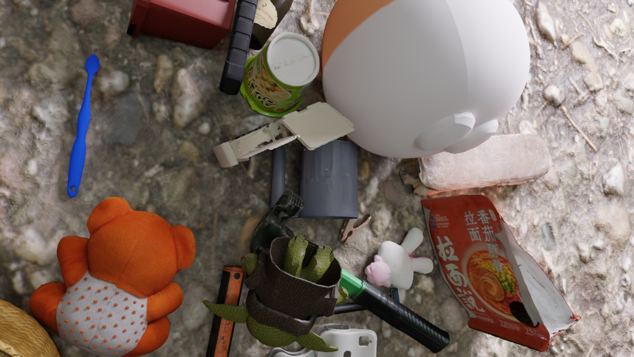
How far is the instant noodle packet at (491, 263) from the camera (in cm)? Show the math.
Edges: (427, 199), (544, 351)
Real size across the view ≈ 28.0 cm
Size in the image = √((544 − 427)² + (351 − 199)²) = 192 px
Focal length ≈ 450 px
Distance from the camera = focal length × real size / size in the image = 450 × 28.0 / 192 = 65.6 cm
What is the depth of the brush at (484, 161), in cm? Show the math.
Edges: (399, 173), (550, 154)
Real size across the view ≈ 24.8 cm
Size in the image = √((550 − 399)² + (173 − 154)²) = 152 px
Distance from the camera = focal length × real size / size in the image = 450 × 24.8 / 152 = 73.4 cm
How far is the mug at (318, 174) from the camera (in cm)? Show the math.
Edges: (272, 179), (357, 179)
Real size across the view ≈ 12.0 cm
Size in the image = 357 − 272 = 85 px
Distance from the camera = focal length × real size / size in the image = 450 × 12.0 / 85 = 63.5 cm
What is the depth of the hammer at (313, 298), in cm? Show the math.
Edges: (279, 197), (444, 348)
Real size across the view ≈ 30.4 cm
Size in the image = √((444 − 279)² + (348 − 197)²) = 224 px
Distance from the camera = focal length × real size / size in the image = 450 × 30.4 / 224 = 61.1 cm
